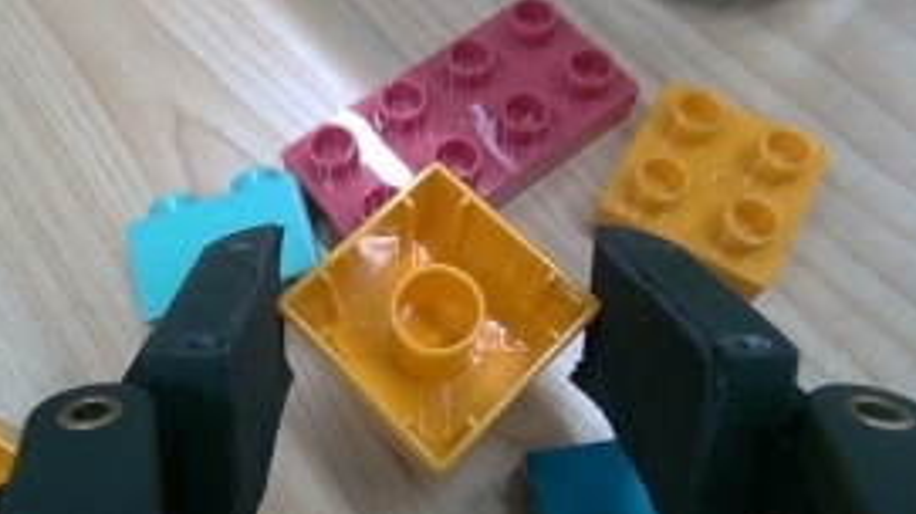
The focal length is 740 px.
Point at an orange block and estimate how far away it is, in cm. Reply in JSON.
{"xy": [714, 180], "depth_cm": 13.1}
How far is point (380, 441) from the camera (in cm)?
12.5
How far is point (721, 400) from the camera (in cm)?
6.7
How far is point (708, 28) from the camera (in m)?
0.156
